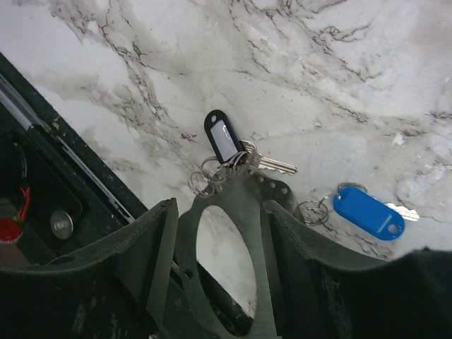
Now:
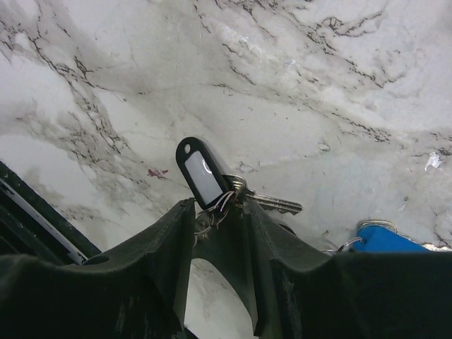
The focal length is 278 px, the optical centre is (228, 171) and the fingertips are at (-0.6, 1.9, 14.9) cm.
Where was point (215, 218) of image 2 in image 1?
[230, 172]
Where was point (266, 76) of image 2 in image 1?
[279, 67]
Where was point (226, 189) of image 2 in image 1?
[240, 151]
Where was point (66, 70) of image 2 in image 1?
[124, 52]
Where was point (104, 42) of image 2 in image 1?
[157, 32]
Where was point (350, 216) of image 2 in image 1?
[333, 178]
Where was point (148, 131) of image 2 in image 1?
[184, 103]
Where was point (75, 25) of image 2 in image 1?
[136, 17]
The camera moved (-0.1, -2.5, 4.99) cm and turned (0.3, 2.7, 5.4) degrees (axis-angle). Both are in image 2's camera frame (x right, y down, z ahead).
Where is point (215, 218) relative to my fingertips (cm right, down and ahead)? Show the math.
Same point in image 1: (230, 172)
Lens distortion: small
With the camera's turn undone = (230, 172) rotated by (-0.3, -2.7, -5.4) degrees = (217, 174)
Shift in y = 174 − 218 = -44 px
Pixels from centre = 174 − 171 = 3 px
Depth = (focal length × move down − pixels from centre × move ahead) ÷ shift = (278 × (-2.5) − 3 × 4.99) ÷ (-44) = (-695 − 14.97) ÷ (-44) = -709.97 ÷ (-44) = 16.1 cm
Right of the camera = (x − centre x) × depth ÷ focal length = (215 − 228) × 16.1 ÷ 278 = -0.8 cm
Down from the camera = (y − centre y) × depth ÷ focal length = (218 − 171) × 16.1 ÷ 278 = 2.7 cm
Offset = (right, down, depth) − fingertips = (-0.8, 2.7, 16.1) − (-0.6, 1.9, 14.9) = (-0.2, 0.8, 1.2) cm
Between the fingers? maybe
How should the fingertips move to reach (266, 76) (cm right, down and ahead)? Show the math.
Same point in image 1: (279, 67)
Lens distortion: small, but the point shifts too little to triangulate reliably
Estimated depth ≈ 15.2 cm
Right of the camera = (x − centre x) × depth ÷ focal length = (266 − 228) × 15.2 ÷ 278 = 2.1 cm
Down from the camera = (y − centre y) × depth ÷ focal length = (76 − 171) × 15.2 ÷ 278 = -5.2 cm
Offset = (right, down, depth) − fingertips = (2.1, -5.2, 15.2) − (-0.6, 1.9, 14.9) = (2.7, -7.1, 0.3) cm
Between the fingers? no
